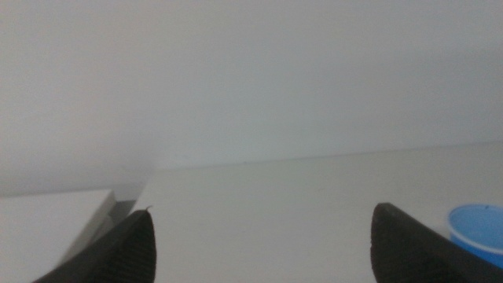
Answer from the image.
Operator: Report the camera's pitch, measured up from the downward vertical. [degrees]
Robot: 69°
